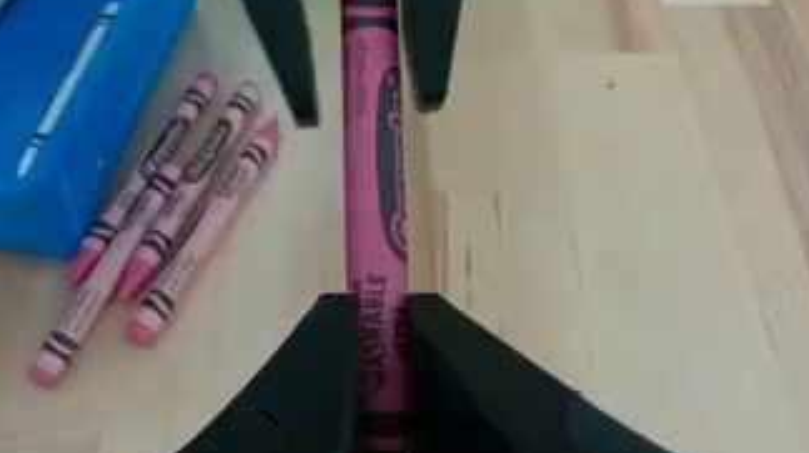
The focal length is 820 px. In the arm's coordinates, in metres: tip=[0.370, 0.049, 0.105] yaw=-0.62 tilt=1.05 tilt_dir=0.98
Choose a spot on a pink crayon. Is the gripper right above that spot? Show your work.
Pink crayon: at (371, 208)
Where the gripper would land: (393, 322)
Error right in the image ≈ -0.003 m
Error up in the image ≈ 0.010 m
Image right, in the arm's axes = (cos(yaw), sin(yaw)) = (cos(-0.62), sin(-0.62)) = (0.814, -0.581)
Image up, in the arm's axes = (-sin(yaw), cos(yaw)) = (0.581, 0.814)
Move = error right × image right + error up × image up = -0.003 × (0.814, -0.581) + 0.010 × (0.581, 0.814) = (0.003, 0.010) m
New position = tip + move = (0.370, 0.049) + (0.003, 0.010) = (0.373, 0.059) m
Distance to move = √(0.003² + 0.010²) = 0.010 m
Lined up (within 0.02 m)? 0.010 < 0.02, so yes
